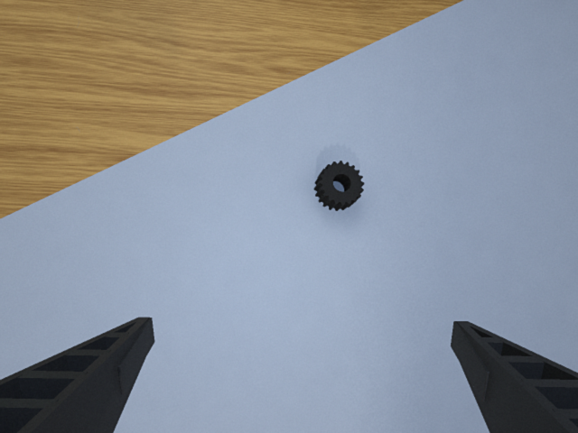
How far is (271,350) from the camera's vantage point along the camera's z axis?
0.27 metres

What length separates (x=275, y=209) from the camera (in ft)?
0.95

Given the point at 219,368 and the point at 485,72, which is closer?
the point at 219,368

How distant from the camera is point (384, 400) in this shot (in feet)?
0.89

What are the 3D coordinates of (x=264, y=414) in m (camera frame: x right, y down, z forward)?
(-0.015, 0.123, 0.256)

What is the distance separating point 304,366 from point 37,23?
0.995 ft

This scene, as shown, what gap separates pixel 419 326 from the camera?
286 millimetres

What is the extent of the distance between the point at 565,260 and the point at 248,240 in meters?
0.24

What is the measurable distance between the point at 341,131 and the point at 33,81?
0.718 feet

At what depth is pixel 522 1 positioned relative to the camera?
371mm

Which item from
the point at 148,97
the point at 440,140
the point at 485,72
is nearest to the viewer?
the point at 148,97

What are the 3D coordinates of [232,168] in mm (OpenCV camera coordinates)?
(-40, -34, 291)

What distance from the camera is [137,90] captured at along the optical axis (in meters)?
0.29

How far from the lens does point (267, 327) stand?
0.883 feet

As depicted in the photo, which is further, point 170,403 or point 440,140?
point 440,140

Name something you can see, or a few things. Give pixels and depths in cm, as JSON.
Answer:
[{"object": "gear", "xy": [345, 179], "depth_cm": 29.2}]

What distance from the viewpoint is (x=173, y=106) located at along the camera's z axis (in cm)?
29.5

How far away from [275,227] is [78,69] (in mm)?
178
